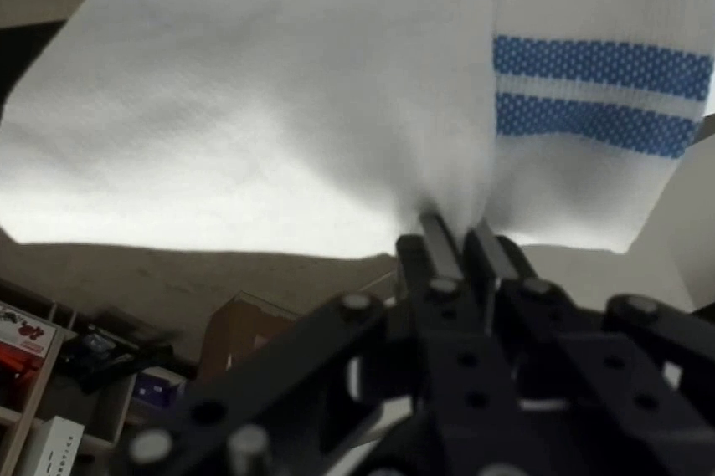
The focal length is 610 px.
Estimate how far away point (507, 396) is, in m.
0.090
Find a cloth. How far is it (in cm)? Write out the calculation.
Pixel: (364, 57)
Edges: (27, 72), (710, 72)
Size in the image = 710 - 27 = 683 px
Physical size: about 19.5 cm
Distance = focal length * physical size / size in the image = 610 * 19.5 / 683 = 17.4 cm
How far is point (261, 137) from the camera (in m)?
0.167
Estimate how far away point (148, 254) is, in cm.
226.2
